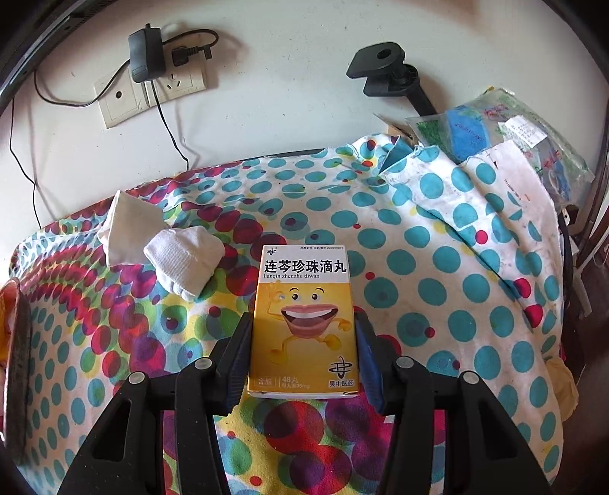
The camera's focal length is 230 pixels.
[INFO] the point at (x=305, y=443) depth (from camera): 9.6 centimetres
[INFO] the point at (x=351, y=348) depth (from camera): 9.9 centimetres
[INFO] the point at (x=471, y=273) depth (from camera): 15.3 centimetres
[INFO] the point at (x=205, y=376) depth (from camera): 6.9 centimetres
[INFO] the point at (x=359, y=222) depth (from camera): 20.6 centimetres
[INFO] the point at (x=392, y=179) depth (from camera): 20.2 centimetres
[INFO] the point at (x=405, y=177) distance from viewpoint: 19.5 centimetres
